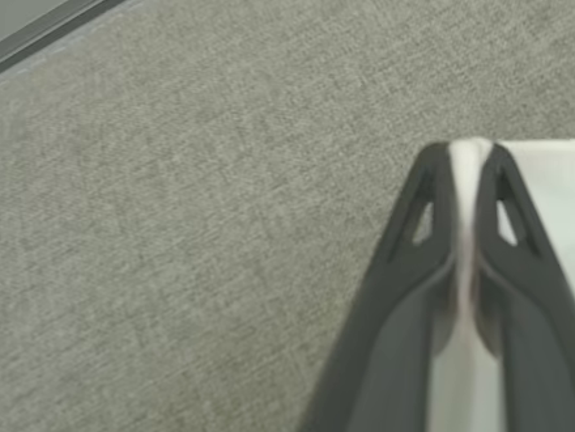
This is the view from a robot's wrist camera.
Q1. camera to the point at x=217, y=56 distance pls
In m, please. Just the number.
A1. 0.169

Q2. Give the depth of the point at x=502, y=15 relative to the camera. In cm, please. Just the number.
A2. 14.2

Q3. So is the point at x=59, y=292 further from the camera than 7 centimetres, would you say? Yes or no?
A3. Yes.

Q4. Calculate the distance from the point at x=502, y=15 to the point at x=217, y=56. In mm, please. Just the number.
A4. 73

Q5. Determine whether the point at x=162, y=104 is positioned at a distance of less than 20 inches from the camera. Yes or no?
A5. Yes.

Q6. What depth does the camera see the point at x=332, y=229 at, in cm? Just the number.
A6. 14.1

